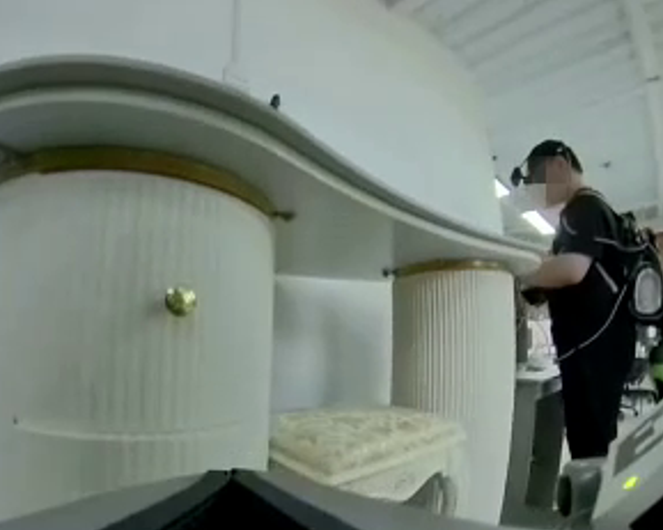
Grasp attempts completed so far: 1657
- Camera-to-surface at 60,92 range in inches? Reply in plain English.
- The camera is 7.6 inches from the surface at 60,92.
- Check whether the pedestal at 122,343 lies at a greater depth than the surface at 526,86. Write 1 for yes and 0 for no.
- 0
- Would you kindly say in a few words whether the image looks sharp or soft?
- Rather soft and slightly blurry
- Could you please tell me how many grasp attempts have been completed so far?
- So far, 1657 grasp attempts have been completed.
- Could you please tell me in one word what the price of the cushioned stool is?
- Unknown
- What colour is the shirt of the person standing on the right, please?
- Mostly black
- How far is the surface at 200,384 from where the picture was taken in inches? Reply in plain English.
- Roughly 10.3 inches.
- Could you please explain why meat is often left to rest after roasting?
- Resting lets the juices settle back through the meat, so less is lost when it is carved.
